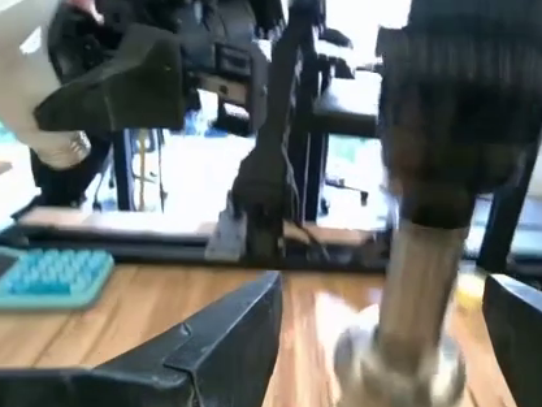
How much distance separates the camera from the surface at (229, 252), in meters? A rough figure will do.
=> Approx. 0.65 meters
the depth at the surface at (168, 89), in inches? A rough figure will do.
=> Approx. 11 inches
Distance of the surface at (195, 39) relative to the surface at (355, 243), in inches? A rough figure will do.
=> Approx. 19 inches
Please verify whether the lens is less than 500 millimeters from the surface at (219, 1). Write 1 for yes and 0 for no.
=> 1
